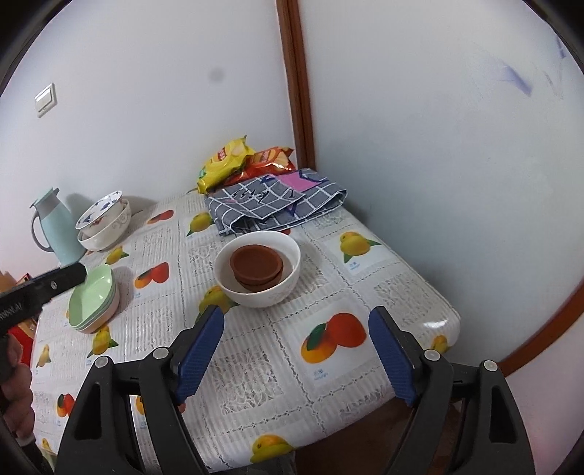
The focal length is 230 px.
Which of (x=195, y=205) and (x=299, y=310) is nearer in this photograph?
(x=299, y=310)

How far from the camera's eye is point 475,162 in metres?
0.25

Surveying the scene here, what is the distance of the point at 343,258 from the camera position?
353 millimetres

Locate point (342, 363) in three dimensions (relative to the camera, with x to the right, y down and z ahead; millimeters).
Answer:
(54, 132, 236)

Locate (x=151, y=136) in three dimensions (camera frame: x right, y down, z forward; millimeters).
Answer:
(-431, -334, 503)

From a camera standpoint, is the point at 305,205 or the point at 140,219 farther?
the point at 140,219

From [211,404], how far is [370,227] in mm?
567

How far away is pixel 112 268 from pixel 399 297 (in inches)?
22.90

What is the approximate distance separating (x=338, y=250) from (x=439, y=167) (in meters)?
0.24

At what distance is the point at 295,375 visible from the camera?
23.2 cm

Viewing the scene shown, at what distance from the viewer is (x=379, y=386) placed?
0.21 meters

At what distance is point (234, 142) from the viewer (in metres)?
0.54

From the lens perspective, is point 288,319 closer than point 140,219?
Yes

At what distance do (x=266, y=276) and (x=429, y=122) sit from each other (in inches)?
14.83

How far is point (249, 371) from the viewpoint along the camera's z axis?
9.48 inches

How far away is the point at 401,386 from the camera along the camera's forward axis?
0.07 m

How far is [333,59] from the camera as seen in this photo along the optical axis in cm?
41.7

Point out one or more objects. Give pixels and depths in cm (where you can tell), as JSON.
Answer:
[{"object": "pale blue jug", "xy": [58, 228]}, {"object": "white bowl", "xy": [283, 281]}, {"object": "fruit-print tablecloth", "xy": [329, 373], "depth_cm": 22.9}, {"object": "folded checked cloth", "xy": [274, 205], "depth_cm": 44.4}]
